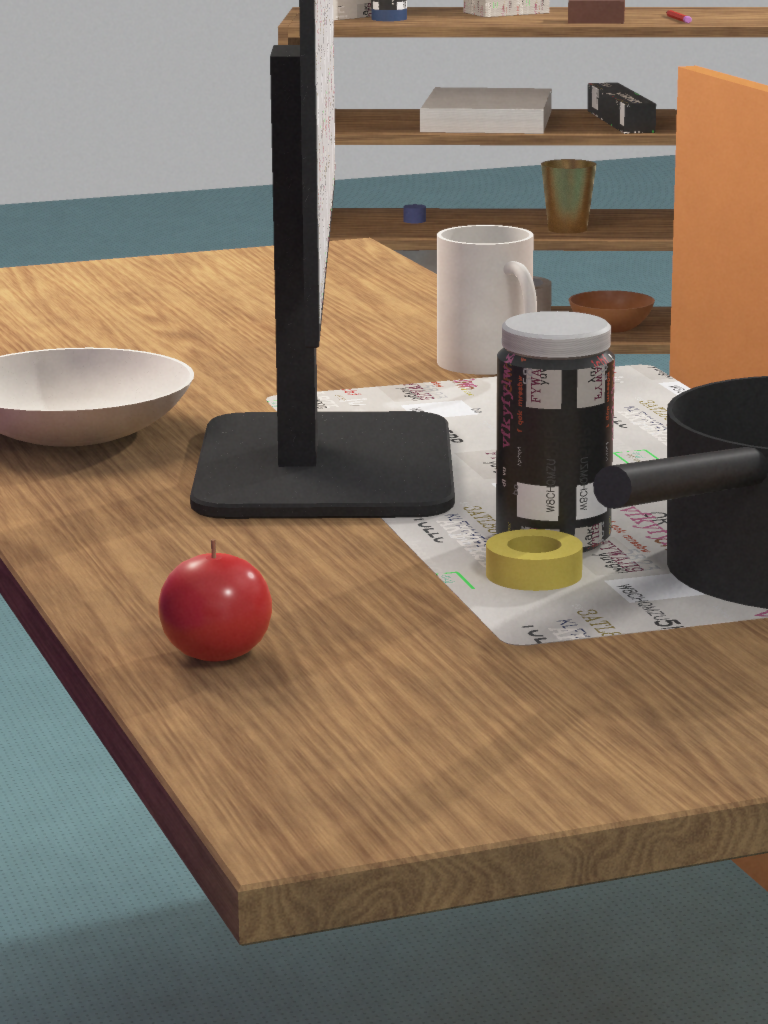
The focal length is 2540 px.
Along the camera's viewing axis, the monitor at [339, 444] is 1.7 m out.
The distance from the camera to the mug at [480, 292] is 1.9 m.
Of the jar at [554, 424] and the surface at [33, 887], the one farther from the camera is the surface at [33, 887].
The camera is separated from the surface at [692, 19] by 3.4 m.
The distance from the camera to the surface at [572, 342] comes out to 1.5 m.
